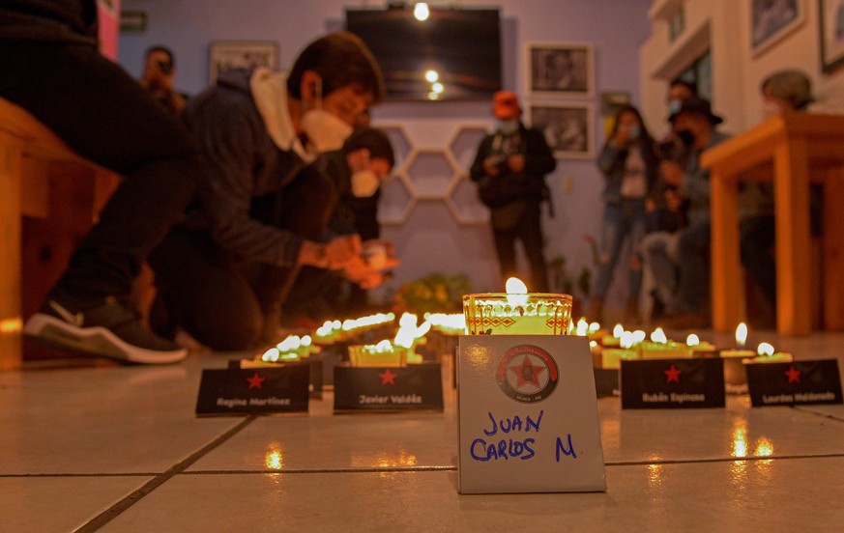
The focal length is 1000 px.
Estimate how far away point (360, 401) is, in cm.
114.4
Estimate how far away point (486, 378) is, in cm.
84.6
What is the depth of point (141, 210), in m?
1.640
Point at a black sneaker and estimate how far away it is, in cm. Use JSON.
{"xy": [101, 332], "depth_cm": 156.0}
